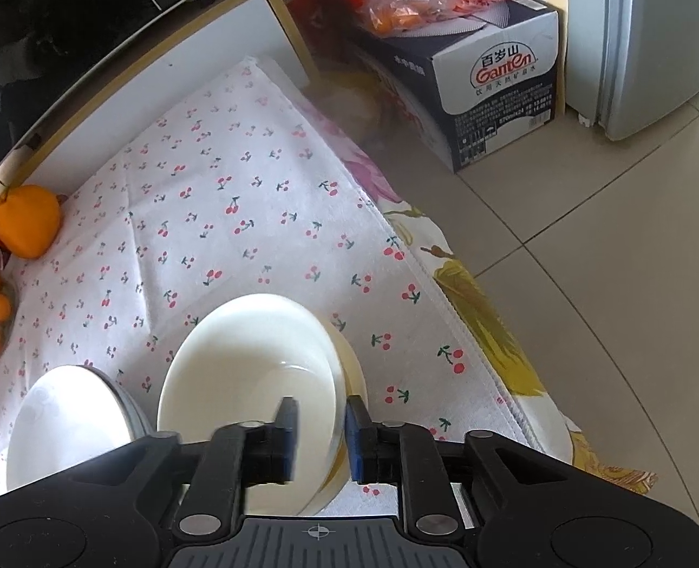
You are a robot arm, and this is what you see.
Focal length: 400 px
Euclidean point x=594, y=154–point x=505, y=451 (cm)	71.0
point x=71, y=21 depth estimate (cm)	28.8
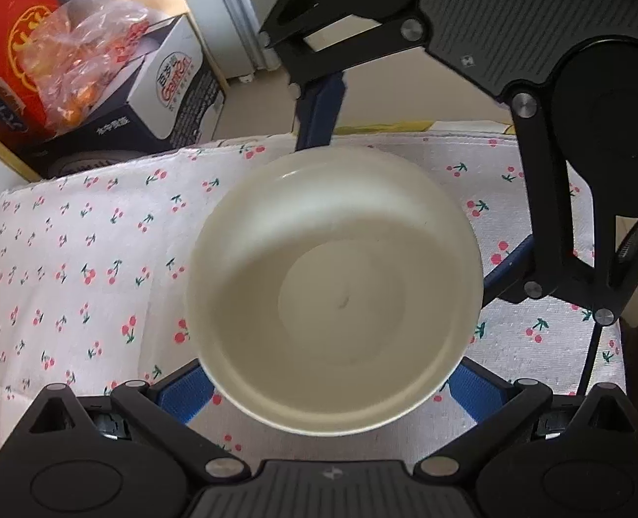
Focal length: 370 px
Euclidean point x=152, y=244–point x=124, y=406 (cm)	16.1
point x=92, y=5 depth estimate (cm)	40.0
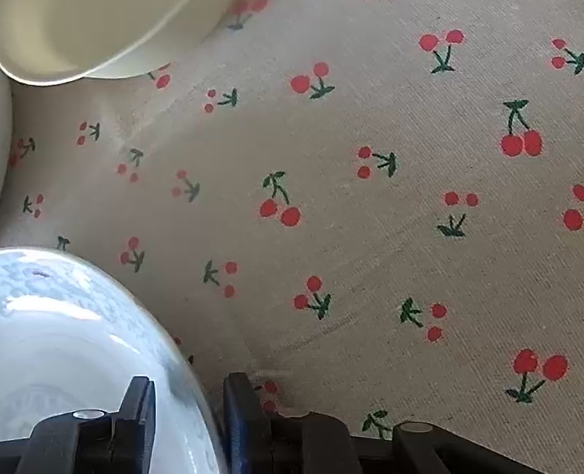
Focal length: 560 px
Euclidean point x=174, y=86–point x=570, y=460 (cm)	17.9
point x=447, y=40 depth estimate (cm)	16.6
